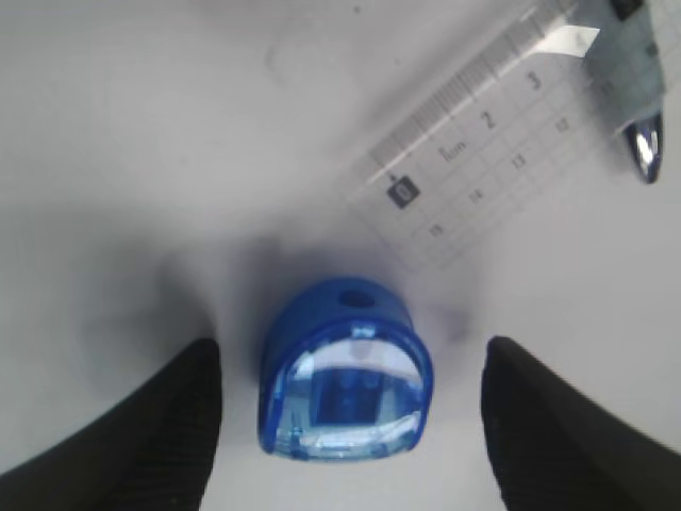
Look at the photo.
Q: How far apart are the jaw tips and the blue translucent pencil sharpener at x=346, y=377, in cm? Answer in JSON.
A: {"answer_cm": 1.6}
